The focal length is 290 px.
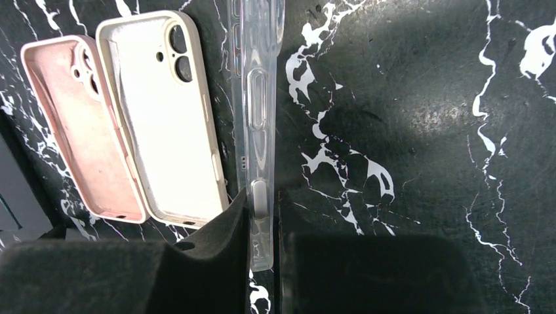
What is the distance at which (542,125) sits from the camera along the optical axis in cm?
12.9

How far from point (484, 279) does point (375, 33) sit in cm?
15.6

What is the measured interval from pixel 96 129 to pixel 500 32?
10.44 inches

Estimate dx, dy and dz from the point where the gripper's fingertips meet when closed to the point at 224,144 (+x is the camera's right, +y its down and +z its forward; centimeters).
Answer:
(-2.9, -2.8, 4.5)

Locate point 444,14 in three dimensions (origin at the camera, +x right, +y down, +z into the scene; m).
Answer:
(0.074, -0.065, 0.125)

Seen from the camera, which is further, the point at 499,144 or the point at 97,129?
the point at 97,129

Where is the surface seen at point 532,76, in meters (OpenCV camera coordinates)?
(0.111, -0.037, 0.123)

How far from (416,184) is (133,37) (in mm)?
197

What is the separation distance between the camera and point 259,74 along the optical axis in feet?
0.295

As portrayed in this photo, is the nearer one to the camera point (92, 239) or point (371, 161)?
point (371, 161)

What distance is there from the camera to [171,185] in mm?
223

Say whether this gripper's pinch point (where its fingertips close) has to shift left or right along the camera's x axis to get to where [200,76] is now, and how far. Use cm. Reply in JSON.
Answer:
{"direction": "left", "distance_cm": 3.9}

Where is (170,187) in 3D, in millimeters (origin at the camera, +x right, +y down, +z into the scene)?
(-85, 22, 224)

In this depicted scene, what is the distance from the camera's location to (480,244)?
0.527ft

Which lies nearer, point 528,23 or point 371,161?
point 528,23

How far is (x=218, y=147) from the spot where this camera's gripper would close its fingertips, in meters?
0.064

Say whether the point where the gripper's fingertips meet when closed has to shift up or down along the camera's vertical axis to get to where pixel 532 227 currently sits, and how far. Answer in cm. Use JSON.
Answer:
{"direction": "down", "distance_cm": 1.8}

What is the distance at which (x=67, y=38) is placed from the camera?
19.4 centimetres

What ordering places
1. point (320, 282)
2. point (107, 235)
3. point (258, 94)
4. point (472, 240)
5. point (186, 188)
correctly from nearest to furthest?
point (320, 282) < point (258, 94) < point (472, 240) < point (186, 188) < point (107, 235)

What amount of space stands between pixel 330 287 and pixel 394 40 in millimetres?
137

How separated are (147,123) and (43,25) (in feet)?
0.353

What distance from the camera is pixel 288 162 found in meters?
0.182

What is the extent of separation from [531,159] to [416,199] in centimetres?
5.6

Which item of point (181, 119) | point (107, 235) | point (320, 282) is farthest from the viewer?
point (107, 235)

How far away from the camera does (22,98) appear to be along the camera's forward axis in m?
0.250

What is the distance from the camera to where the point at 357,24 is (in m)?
0.139

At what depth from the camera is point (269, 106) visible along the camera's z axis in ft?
0.319
